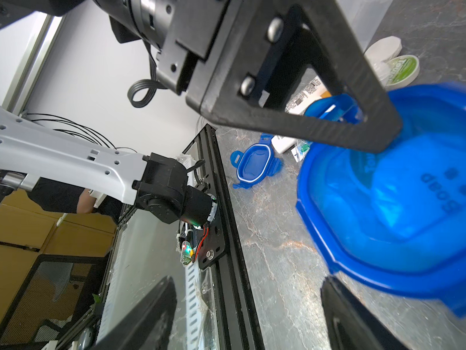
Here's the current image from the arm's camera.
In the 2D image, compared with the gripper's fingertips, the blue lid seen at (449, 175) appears higher.
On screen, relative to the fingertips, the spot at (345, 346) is lower.
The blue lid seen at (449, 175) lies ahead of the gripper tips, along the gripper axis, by 6 mm.
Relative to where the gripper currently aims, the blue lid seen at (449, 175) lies 78 mm to the right and 53 mm up.
